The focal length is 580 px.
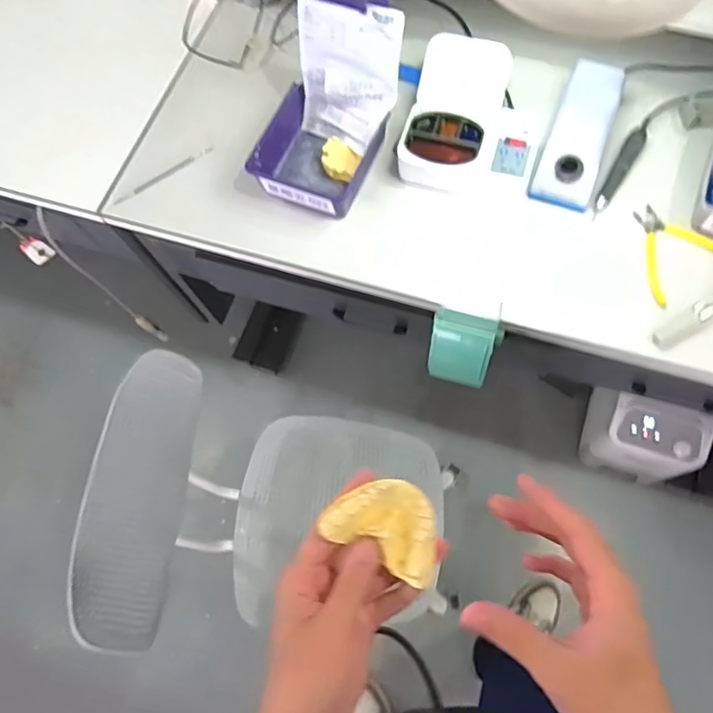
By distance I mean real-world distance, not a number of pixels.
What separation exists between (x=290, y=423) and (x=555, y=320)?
551mm

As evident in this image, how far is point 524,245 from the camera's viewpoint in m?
0.815

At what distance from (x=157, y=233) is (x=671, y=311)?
772mm

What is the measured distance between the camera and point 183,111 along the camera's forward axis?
0.926 m

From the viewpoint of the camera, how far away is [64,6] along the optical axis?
124.9 cm

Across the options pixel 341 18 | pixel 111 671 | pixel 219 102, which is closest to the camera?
pixel 341 18

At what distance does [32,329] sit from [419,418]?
1129mm

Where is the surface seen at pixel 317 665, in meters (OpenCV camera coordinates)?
(-0.022, 0.188, 0.364)

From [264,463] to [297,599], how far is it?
2.465ft

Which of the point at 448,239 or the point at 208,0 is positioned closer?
the point at 448,239

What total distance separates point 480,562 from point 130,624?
0.898m

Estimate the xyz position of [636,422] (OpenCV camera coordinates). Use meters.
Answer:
(0.628, 0.147, 1.255)

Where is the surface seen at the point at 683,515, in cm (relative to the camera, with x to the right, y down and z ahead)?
(88.5, 42.8, 151.4)

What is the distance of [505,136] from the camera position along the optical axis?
785mm

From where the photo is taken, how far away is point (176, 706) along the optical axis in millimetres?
1558

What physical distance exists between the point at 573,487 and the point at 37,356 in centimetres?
154.9

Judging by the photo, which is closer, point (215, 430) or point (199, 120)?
point (199, 120)

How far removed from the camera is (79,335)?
1.677 metres

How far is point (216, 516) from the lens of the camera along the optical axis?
1577 millimetres

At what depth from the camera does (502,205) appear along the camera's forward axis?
0.807 meters

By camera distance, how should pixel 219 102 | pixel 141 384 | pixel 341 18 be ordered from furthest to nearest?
pixel 219 102
pixel 141 384
pixel 341 18

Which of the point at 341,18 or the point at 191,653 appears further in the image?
the point at 191,653

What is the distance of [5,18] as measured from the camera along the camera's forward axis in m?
1.226
